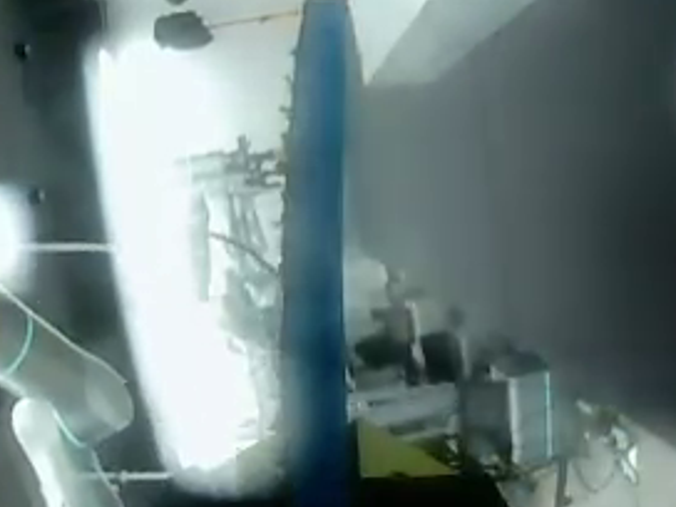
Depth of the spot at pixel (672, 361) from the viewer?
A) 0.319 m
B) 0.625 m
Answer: A
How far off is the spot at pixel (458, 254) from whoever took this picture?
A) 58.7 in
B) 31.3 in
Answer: B
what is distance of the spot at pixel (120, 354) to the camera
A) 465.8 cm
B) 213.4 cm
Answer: A
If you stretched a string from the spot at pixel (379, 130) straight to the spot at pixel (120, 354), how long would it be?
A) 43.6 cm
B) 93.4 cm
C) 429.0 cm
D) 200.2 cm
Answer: C
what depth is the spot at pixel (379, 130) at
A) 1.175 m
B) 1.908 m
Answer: A
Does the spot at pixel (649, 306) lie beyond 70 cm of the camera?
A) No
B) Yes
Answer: A
